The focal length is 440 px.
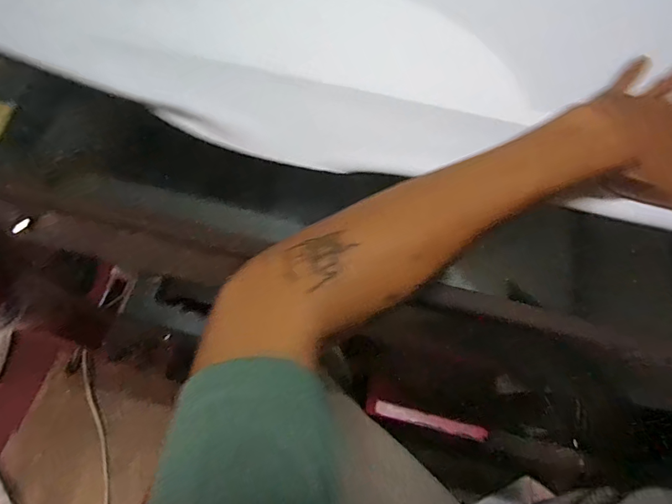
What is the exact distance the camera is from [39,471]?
0.947 meters

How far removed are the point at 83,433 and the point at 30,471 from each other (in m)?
0.113

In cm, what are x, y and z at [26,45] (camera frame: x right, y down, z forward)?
(-24.8, -16.5, 35.5)

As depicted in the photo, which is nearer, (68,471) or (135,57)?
(135,57)

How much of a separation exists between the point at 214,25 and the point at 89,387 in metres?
0.932

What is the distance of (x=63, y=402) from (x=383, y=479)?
0.846 m

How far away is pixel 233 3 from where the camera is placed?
1.447 ft

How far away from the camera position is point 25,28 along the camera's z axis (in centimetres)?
36.7

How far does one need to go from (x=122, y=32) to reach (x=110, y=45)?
0.067 feet

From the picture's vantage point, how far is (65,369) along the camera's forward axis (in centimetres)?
101.2

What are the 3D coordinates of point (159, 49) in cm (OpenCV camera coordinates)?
(-15.6, -17.9, 39.3)

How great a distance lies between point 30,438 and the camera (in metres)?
0.958

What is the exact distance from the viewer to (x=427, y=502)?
48.9cm

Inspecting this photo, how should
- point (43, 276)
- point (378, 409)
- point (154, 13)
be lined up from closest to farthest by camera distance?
point (154, 13), point (378, 409), point (43, 276)

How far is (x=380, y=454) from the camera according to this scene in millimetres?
507

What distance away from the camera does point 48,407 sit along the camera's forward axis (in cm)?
98.6

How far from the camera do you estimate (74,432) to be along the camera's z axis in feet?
3.293

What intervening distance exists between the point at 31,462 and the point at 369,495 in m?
0.847

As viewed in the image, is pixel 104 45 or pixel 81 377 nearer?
pixel 104 45

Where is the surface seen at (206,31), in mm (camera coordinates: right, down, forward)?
(-123, -209, 422)

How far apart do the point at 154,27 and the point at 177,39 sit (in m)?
0.023

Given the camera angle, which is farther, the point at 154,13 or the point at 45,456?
the point at 45,456

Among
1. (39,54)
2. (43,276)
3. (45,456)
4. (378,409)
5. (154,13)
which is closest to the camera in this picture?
(39,54)
